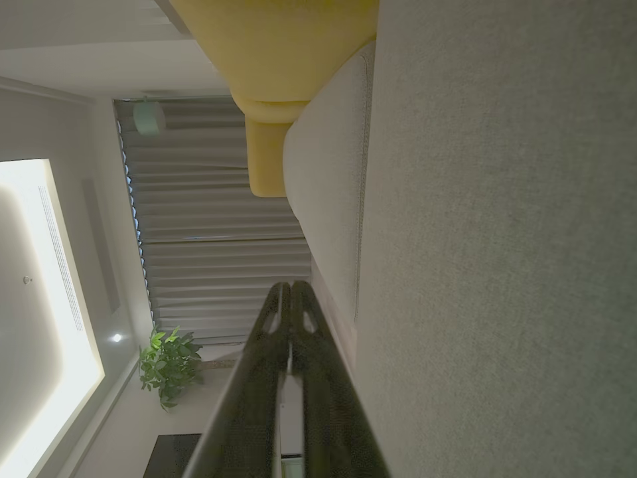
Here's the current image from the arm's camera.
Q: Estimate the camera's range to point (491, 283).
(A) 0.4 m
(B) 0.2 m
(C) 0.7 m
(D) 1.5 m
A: (B) 0.2 m
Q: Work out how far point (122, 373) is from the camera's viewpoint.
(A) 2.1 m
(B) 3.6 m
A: (B) 3.6 m
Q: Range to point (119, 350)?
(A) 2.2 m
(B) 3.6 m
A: (B) 3.6 m
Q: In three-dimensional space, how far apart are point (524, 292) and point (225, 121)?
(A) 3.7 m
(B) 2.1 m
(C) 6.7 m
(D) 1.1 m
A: (A) 3.7 m
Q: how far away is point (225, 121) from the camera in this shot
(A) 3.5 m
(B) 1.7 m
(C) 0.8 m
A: (A) 3.5 m
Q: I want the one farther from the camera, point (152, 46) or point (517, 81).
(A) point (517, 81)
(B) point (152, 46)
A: (B) point (152, 46)
